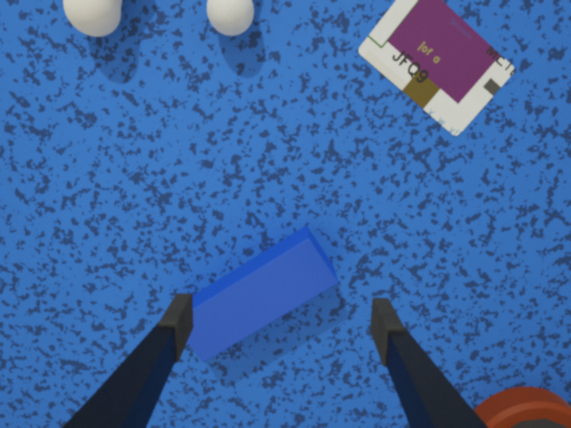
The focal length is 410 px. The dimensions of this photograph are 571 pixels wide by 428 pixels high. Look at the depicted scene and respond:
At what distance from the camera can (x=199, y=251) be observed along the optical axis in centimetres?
29.2

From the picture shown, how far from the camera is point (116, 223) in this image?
288mm

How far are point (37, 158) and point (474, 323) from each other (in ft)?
1.075

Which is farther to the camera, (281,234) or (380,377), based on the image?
(380,377)

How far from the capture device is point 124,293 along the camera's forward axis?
0.301 metres

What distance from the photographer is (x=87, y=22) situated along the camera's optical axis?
231 millimetres

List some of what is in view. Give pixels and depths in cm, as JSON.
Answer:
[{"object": "block", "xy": [260, 292], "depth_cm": 26.7}, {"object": "card", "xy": [436, 61], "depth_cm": 26.0}]

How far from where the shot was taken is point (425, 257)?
0.960 ft

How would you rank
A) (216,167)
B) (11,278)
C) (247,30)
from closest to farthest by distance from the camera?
(247,30) < (216,167) < (11,278)

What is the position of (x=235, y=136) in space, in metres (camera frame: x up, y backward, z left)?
(0.051, -0.273, 0.033)

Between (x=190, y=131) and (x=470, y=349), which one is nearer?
(x=190, y=131)

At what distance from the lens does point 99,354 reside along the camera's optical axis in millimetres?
313

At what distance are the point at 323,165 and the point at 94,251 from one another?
0.563ft

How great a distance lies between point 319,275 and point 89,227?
6.41 inches

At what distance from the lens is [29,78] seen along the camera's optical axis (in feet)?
0.867

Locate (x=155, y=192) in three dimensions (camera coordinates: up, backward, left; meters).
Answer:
(0.015, -0.282, 0.088)

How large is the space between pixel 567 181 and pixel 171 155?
26.6cm

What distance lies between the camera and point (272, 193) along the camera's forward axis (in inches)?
11.09
